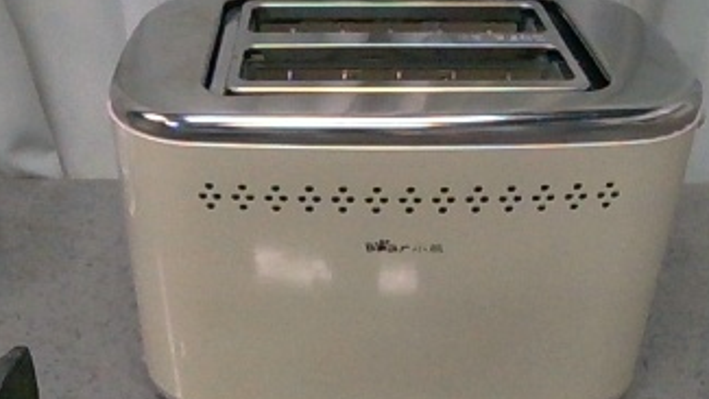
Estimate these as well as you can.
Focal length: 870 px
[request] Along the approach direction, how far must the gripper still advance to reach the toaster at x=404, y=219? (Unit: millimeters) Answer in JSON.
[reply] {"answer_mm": 223}
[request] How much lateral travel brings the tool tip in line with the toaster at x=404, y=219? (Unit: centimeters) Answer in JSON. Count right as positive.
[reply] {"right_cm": 3.1}
